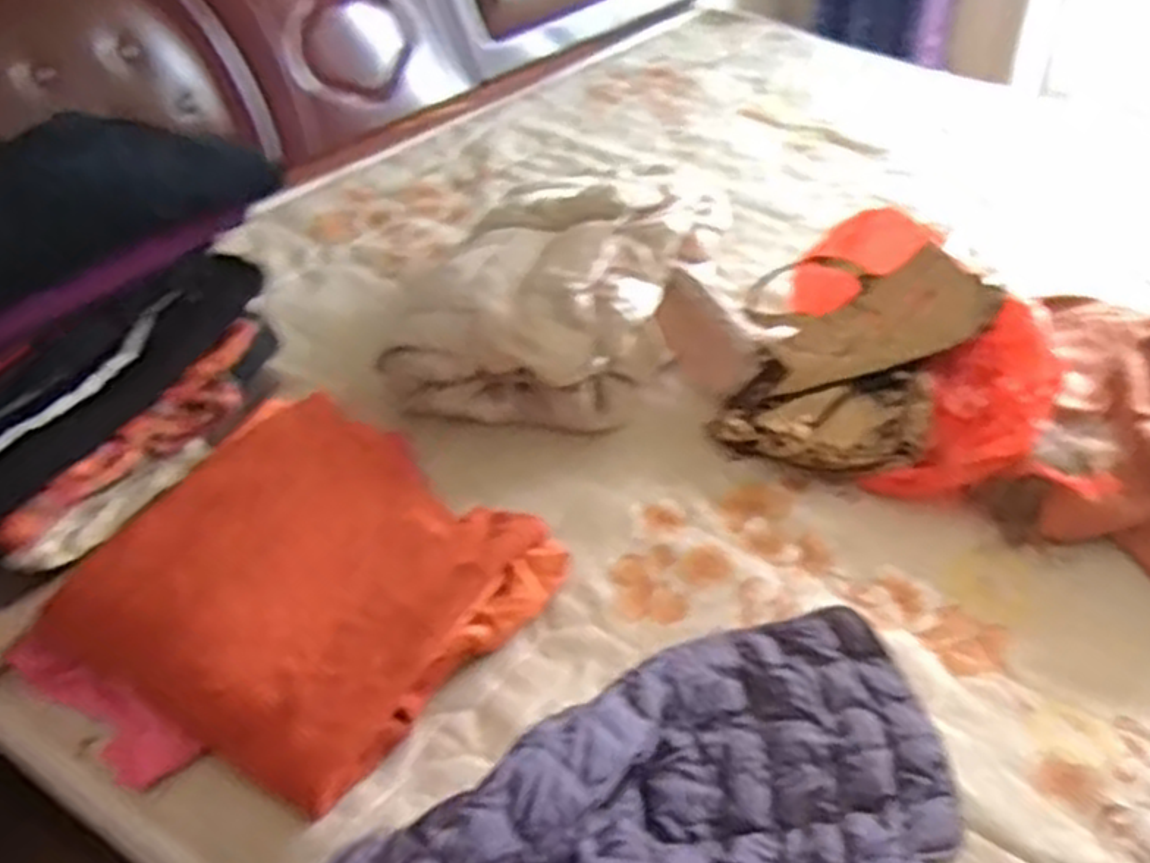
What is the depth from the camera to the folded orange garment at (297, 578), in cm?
85.9
